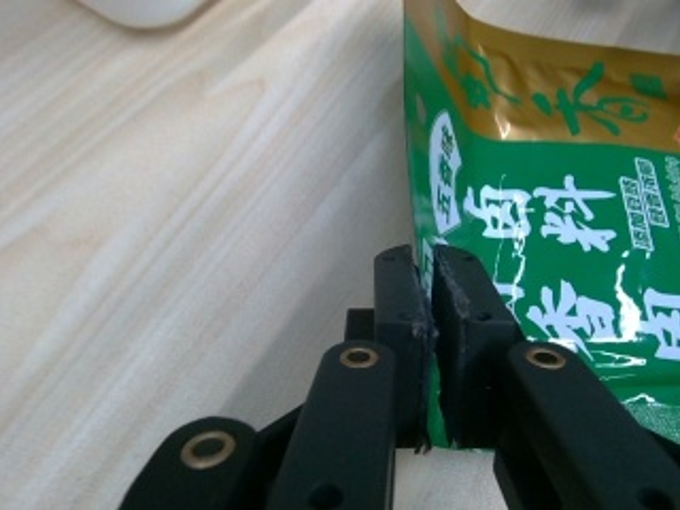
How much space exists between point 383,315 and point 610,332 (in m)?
0.086

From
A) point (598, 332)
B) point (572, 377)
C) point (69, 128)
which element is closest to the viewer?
point (572, 377)

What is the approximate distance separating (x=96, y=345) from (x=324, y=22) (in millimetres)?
148

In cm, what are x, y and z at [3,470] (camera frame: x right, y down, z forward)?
(-8.7, 5.6, 12.8)

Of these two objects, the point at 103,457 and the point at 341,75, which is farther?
the point at 341,75

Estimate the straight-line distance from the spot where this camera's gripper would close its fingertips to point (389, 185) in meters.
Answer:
0.060

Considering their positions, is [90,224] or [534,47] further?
[534,47]

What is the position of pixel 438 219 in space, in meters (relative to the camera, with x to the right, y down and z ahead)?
(0.028, -0.010, 0.130)

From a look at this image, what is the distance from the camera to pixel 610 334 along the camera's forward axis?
0.125 m

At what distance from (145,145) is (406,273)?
4.60 inches

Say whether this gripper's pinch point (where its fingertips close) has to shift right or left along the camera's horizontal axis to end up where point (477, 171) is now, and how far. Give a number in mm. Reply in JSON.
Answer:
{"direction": "right", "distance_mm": 28}

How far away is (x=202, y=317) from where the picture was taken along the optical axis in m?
0.144

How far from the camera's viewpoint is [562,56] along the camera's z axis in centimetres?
18.1

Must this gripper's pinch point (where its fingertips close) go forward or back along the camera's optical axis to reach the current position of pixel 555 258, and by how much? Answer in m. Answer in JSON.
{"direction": "forward", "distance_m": 0.021}

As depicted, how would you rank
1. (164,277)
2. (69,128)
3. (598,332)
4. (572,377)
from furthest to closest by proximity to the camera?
(69,128) > (164,277) > (598,332) > (572,377)

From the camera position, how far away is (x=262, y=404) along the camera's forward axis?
0.441 feet

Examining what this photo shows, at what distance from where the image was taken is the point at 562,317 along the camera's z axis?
121 millimetres

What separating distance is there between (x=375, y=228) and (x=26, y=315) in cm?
10.8

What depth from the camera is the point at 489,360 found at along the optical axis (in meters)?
0.075

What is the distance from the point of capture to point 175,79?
0.589ft

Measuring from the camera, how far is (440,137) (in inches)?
5.46

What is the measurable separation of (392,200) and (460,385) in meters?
0.093

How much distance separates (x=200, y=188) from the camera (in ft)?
0.530

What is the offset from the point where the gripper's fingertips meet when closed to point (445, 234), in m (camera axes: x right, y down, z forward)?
(0.012, -0.014, 0.025)

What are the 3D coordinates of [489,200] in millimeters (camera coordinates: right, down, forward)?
(50, -18, 149)

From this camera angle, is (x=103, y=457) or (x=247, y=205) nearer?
(x=103, y=457)

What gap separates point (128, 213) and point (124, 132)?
3.3 cm
